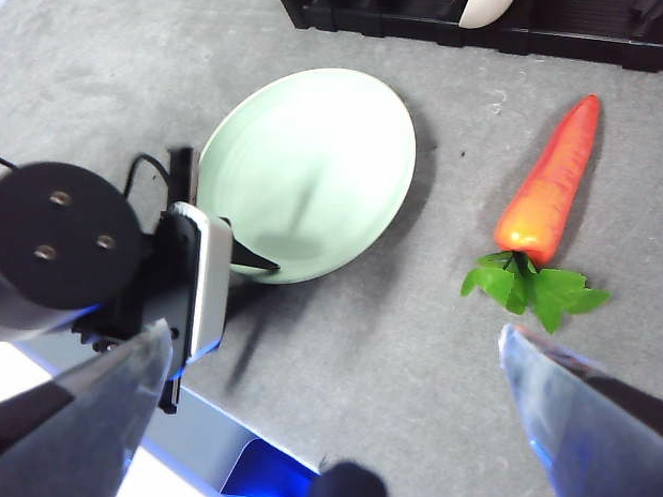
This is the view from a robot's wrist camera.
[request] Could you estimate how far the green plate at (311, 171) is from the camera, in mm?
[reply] 418 mm
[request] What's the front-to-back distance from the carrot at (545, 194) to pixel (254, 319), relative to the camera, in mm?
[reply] 75 mm
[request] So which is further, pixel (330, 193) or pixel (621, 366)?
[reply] pixel (330, 193)
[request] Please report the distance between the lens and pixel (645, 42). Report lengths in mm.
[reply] 334 mm
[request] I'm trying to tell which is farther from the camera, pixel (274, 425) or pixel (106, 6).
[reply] pixel (106, 6)
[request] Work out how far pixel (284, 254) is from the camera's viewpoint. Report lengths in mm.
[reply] 397 mm
